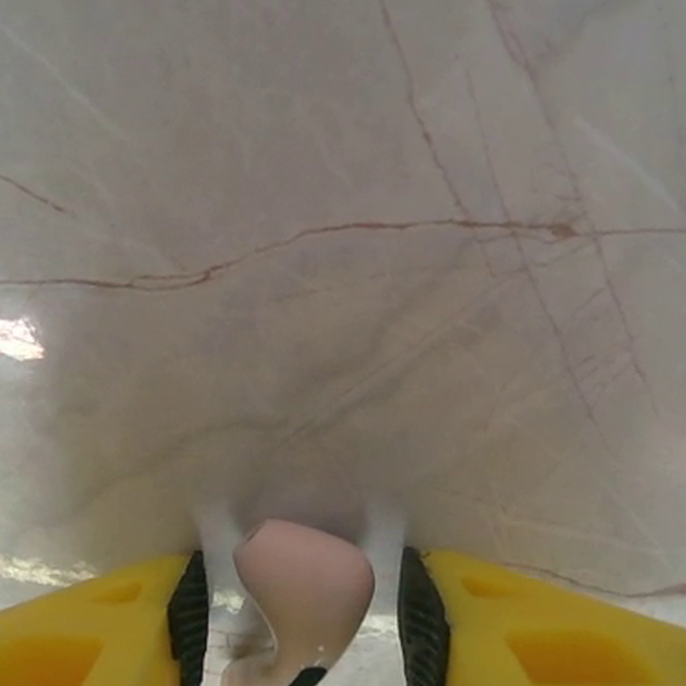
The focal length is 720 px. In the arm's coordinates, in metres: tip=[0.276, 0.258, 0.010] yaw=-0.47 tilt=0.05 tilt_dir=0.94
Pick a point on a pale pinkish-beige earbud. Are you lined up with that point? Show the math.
Pale pinkish-beige earbud: pixel (308, 578)
Spot straight below the gripper: (301, 588)
Error right in the picture ≈ 0.000 m
Error up in the picture ≈ 0.008 m
Picture right, in the arm's axes = (cos(yaw), sin(yaw)) = (cos(-0.47), sin(-0.47)) = (0.892, -0.453)
Picture up, in the arm's axes = (-sin(yaw), cos(yaw)) = (0.453, 0.892)
Move = error right · picture right + error up · picture up = 0.000 · (0.892, -0.453) + 0.008 · (0.453, 0.892) = (0.004, 0.007) m
New position = tip + move = (0.276, 0.258) + (0.004, 0.007) = (0.280, 0.265) m
Distance to move = √(0.004² + 0.007²) = 0.008 m
Lined up (within 0.02 m)? 0.008 < 0.02, so yes
